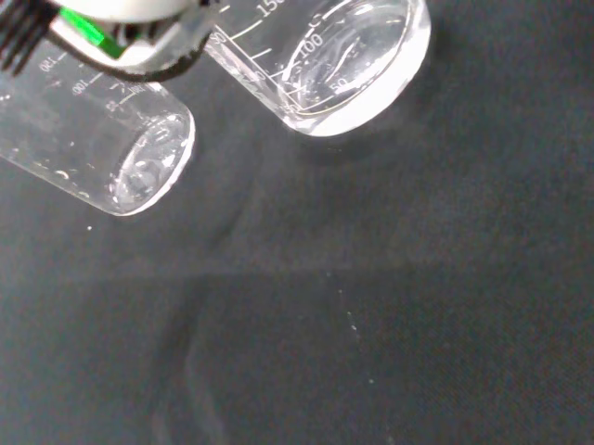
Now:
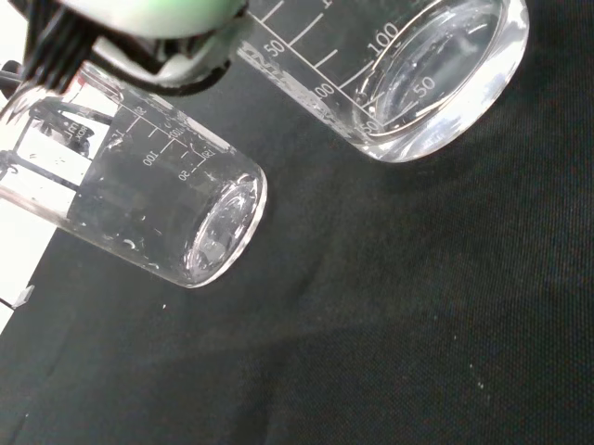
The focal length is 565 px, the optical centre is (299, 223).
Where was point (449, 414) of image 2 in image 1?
[330, 347]
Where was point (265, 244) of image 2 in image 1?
[191, 186]
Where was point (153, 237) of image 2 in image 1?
[85, 169]
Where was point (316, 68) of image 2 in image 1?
[253, 59]
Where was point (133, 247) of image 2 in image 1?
[66, 177]
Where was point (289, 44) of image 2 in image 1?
[231, 38]
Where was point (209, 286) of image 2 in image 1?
[135, 217]
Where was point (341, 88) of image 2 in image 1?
[271, 77]
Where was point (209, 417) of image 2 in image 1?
[136, 333]
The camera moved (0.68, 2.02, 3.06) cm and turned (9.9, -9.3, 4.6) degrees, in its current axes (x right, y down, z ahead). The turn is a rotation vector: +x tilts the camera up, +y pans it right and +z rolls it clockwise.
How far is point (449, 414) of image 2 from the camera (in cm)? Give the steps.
In image 1: (330, 347)
Lens distortion: small
Corrected for the turn = (330, 347) rotated by (-9.9, 9.3, -4.6) degrees = (443, 452)
Parallax in y = 452 - 414 = 38 px
Pixels from centre = 452 - 223 = 229 px
Depth = (focal length * move down - pixels from centre * move ahead) / parallax = (565 * 2.02 - 229 * 3.06) / 38 = (1141.3 - 700.74) / 38 = 440.56 / 38 = 11.6 cm
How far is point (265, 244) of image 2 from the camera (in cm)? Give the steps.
In image 1: (191, 186)
Lens distortion: small
Corrected for the turn = (191, 186) rotated by (-9.9, 9.3, -4.6) degrees = (285, 289)
Parallax in y = 289 - 244 = 45 px
Pixels from centre = 289 - 223 = 66 px
Depth = (focal length * move down - pixels from centre * move ahead) / parallax = (565 * 2.02 - 66 * 3.06) / 45 = (1141.3 - 201.96) / 45 = 939.34 / 45 = 20.9 cm
